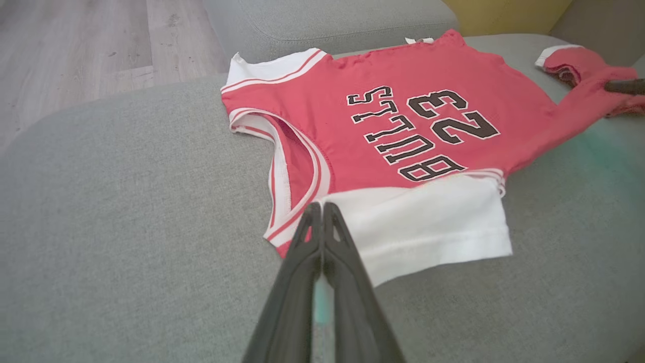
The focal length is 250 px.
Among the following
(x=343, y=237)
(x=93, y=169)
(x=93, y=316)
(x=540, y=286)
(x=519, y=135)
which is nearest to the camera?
(x=343, y=237)

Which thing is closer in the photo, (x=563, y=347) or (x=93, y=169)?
(x=563, y=347)

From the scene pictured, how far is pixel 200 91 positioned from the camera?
31.4cm

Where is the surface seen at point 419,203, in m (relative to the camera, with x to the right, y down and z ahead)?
(0.052, 0.006, 0.130)

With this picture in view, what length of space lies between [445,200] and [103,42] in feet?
4.803

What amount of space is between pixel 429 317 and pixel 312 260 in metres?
0.156

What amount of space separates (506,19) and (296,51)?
22.01 inches

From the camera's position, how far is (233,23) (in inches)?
22.32

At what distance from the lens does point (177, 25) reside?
3.628 ft

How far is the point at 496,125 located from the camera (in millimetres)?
290

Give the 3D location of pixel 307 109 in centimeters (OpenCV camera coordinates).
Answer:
(-1.6, -9.4, 28.1)

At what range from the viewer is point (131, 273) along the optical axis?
0.596ft

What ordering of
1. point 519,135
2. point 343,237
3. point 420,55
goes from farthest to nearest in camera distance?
point 420,55 → point 519,135 → point 343,237

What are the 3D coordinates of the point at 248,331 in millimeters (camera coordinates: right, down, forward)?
(-51, 96, 167)

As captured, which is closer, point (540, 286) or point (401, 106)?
point (540, 286)

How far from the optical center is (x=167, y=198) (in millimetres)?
216

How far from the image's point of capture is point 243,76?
0.316 m

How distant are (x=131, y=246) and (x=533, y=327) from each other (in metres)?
0.328

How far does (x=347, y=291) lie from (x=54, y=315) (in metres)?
0.231

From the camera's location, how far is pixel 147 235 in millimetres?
197

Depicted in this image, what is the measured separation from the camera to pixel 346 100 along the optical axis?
0.978 feet

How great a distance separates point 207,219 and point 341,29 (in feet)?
1.585

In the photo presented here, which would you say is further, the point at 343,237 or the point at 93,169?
the point at 93,169
